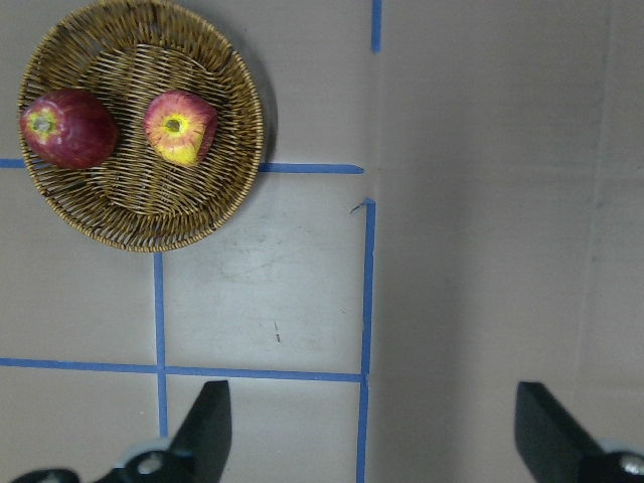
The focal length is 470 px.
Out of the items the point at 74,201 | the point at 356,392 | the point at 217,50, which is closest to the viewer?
the point at 217,50

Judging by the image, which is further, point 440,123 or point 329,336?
point 329,336

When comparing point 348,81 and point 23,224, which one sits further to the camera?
point 23,224

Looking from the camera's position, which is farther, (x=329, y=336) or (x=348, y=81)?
(x=329, y=336)

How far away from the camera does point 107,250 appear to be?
1.741 feet

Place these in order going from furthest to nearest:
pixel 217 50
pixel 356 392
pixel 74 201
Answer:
pixel 356 392, pixel 74 201, pixel 217 50

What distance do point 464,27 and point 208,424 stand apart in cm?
47.3

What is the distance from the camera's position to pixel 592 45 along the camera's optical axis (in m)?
0.472

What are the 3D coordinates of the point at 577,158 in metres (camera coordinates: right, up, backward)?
(0.259, 0.087, -0.492)

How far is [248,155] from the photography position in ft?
1.586

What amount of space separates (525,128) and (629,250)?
0.576 feet

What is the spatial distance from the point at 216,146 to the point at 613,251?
17.41 inches

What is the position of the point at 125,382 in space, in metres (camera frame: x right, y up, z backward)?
(-0.244, -0.169, -0.559)

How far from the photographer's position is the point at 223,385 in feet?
0.452

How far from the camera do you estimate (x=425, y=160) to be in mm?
500

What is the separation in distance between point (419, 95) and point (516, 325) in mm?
275

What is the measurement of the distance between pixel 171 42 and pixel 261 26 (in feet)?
0.310

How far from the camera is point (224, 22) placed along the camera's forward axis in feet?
1.592

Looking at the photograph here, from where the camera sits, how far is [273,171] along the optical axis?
1.669ft

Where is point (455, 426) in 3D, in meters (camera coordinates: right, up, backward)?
(0.146, -0.217, -0.551)

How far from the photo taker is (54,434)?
575 mm

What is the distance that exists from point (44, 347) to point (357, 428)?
1.256 feet

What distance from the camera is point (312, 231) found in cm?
51.8
